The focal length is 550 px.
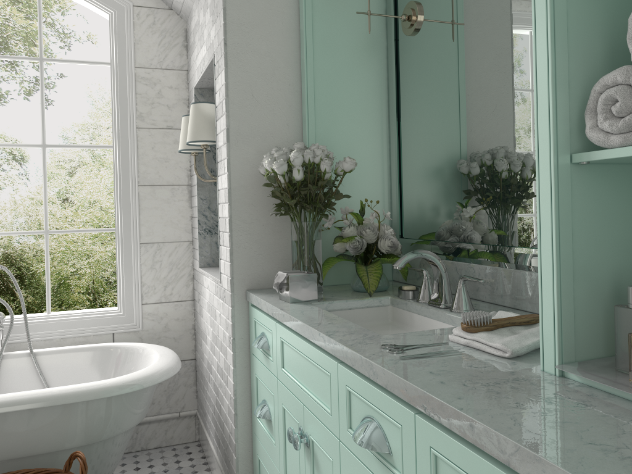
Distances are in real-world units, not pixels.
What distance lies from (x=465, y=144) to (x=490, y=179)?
0.20m

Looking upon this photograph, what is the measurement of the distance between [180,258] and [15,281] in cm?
94

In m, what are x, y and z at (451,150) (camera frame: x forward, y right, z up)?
(2.19, 0.54, 0.26)

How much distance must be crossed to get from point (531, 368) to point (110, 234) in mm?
7839

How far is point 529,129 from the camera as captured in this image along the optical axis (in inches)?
70.0

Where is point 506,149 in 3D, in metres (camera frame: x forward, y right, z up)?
(1.88, 0.66, 0.22)

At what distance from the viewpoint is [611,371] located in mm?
1072

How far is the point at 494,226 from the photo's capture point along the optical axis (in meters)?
1.96

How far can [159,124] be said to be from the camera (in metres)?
3.50

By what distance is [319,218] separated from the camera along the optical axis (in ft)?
7.72

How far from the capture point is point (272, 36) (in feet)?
8.24

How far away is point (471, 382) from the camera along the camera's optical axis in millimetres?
1093

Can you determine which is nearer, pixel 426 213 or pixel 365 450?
pixel 365 450

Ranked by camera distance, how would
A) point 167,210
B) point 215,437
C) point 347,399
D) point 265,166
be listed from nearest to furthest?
point 347,399 < point 265,166 < point 215,437 < point 167,210

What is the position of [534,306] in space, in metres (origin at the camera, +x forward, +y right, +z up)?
(1.76, 0.70, -0.30)

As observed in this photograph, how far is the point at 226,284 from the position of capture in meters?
2.52

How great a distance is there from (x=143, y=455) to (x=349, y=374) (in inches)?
100

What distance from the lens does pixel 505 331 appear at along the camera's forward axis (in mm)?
1398

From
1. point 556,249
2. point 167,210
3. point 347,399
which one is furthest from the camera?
point 167,210

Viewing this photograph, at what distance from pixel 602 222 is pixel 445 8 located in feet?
4.42

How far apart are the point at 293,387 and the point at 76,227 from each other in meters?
7.06

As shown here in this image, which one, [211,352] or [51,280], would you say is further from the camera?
[51,280]

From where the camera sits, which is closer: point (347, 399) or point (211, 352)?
point (347, 399)
